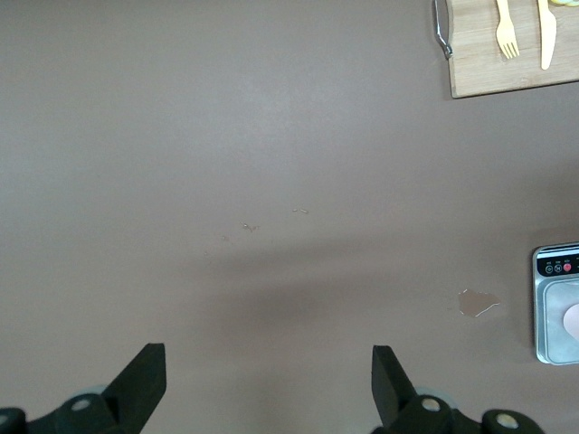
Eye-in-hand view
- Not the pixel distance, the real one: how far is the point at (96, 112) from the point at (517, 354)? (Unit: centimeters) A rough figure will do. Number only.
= 81
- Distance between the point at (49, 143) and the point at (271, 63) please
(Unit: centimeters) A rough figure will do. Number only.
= 37
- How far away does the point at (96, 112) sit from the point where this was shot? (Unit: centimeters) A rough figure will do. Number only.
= 54
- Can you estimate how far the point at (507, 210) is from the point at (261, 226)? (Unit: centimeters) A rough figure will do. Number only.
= 40
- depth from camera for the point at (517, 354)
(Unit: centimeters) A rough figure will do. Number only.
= 60
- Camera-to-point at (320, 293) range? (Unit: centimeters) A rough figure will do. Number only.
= 59
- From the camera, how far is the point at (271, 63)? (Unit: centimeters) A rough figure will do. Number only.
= 53
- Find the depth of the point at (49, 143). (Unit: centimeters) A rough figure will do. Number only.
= 55
